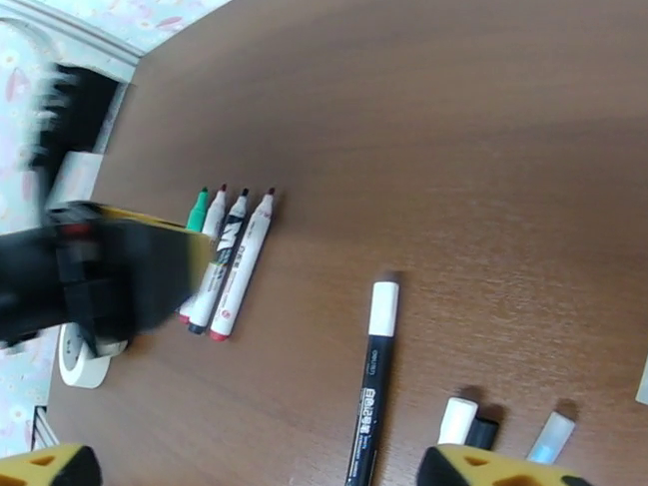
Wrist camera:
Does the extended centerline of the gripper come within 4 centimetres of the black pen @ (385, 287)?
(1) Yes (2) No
(2) No
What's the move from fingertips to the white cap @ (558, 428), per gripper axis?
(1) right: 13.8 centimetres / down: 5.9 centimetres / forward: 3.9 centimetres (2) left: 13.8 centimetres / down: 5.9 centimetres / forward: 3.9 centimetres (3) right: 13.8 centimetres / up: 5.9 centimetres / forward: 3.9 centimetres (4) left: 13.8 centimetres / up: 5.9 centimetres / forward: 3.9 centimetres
(1) right: 13.8 centimetres / down: 5.9 centimetres / forward: 3.9 centimetres
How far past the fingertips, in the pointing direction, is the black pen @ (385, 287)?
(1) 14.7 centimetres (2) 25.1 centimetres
(1) 14.7 centimetres
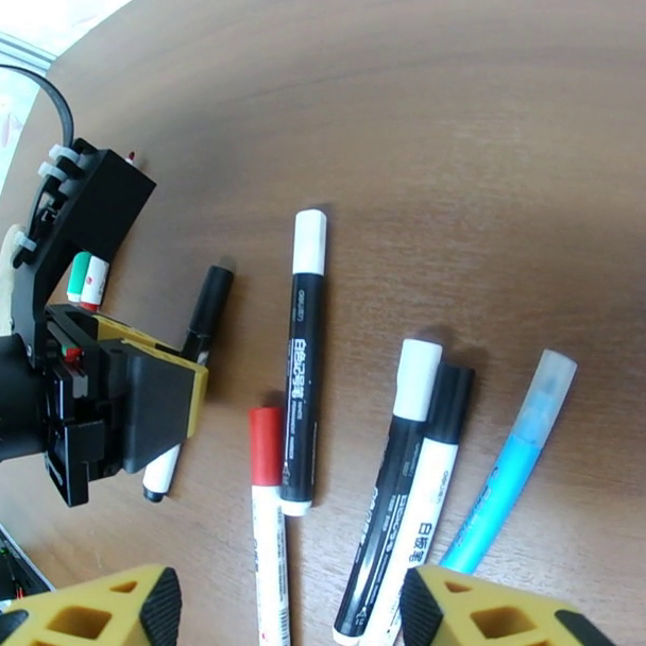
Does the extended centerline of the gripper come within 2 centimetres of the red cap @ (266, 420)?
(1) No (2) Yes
(1) No
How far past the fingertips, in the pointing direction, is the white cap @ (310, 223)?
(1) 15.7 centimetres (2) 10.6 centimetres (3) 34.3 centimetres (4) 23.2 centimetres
(1) 15.7 centimetres
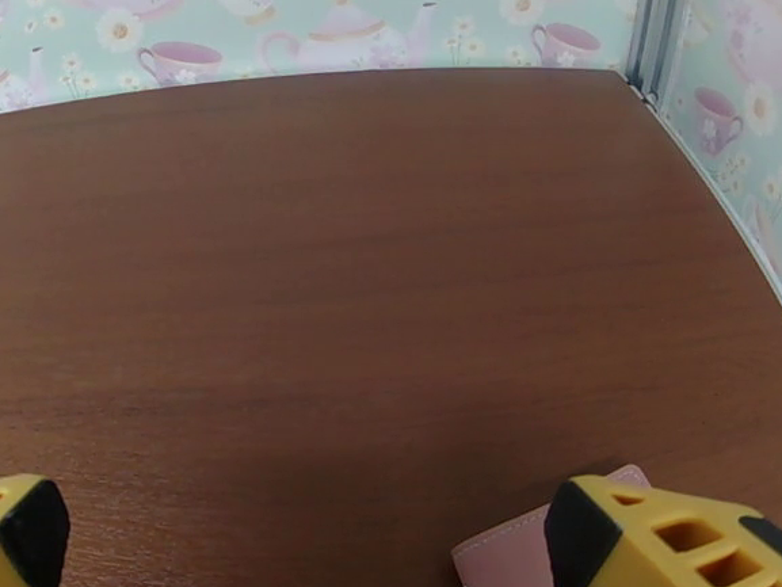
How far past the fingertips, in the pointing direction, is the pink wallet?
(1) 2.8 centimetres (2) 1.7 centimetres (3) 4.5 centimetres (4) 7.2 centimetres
(1) 2.8 centimetres
